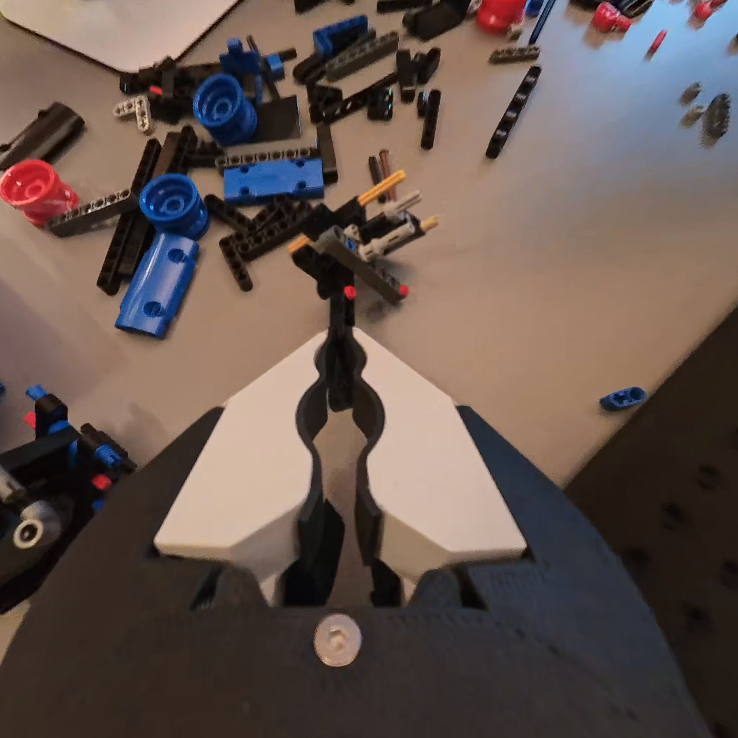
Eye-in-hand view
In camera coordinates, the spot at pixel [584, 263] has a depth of 20.7 centimetres.
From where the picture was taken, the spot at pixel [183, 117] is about 23.9 centimetres away.
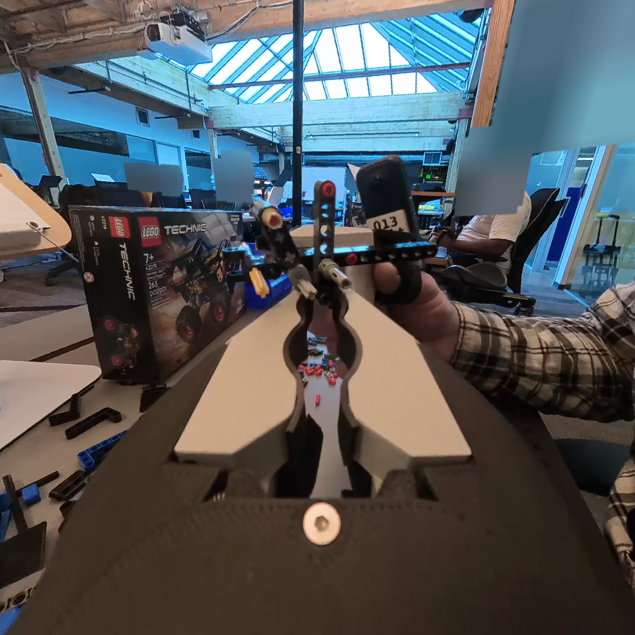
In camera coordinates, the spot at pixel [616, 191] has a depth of 304.8 centimetres.
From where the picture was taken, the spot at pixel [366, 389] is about 7.9 centimetres away.
